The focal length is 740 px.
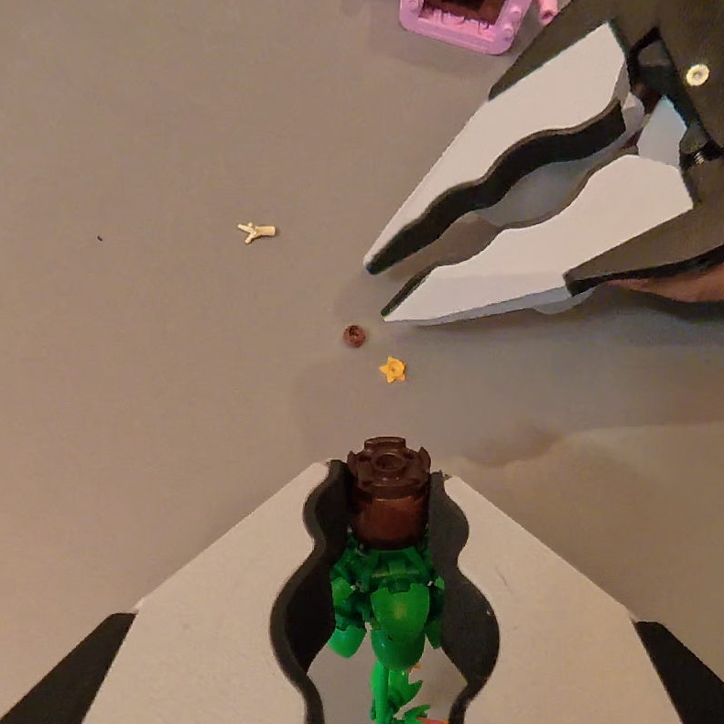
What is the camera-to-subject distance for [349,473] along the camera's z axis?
0.138 meters

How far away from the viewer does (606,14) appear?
0.252m

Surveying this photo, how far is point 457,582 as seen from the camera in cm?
10.1

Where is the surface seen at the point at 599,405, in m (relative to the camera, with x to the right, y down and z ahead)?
(0.096, 0.022, 0.296)

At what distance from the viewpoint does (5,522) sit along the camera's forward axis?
234 mm

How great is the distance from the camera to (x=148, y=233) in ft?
0.937

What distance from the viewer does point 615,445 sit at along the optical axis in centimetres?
29.0

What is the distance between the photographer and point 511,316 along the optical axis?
30.4 centimetres

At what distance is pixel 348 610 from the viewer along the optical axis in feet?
0.448

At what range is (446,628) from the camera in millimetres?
106
